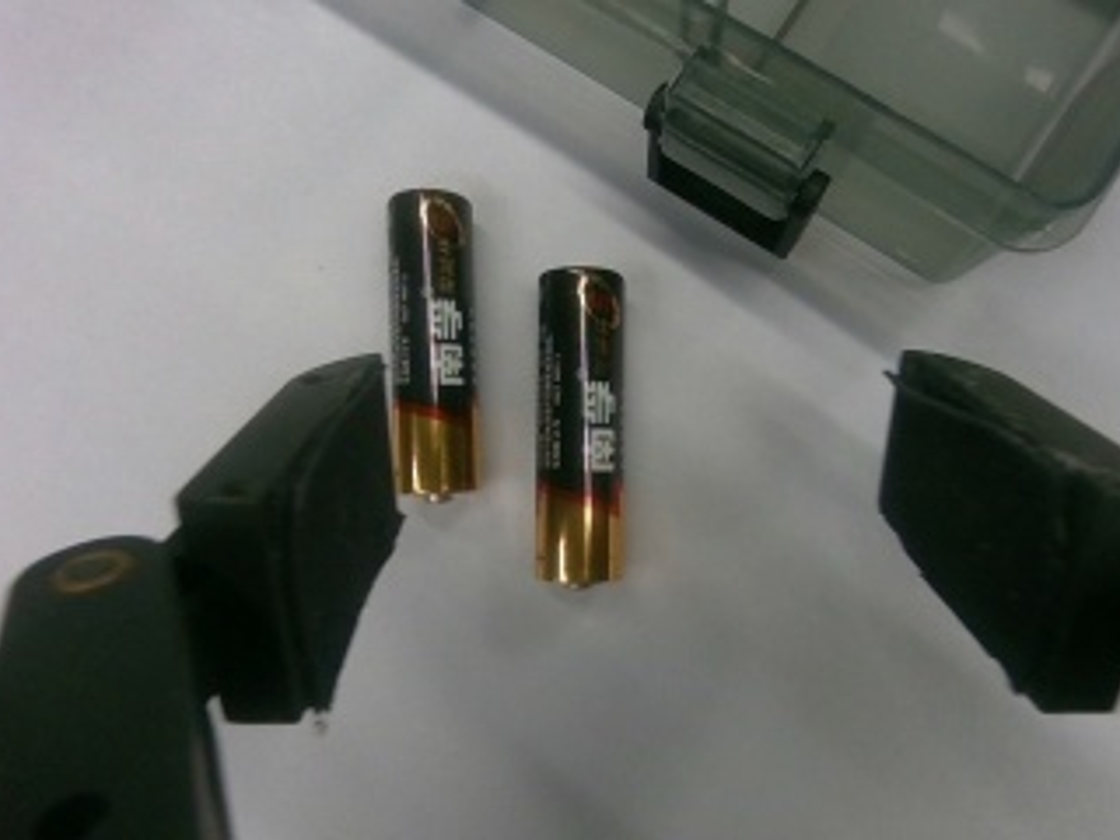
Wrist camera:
Please work out how wide the battery near <582, 292> is. (in cm)
1.3 centimetres

What does the battery near <582, 292> measure lengthwise (cm)?
4.9 centimetres

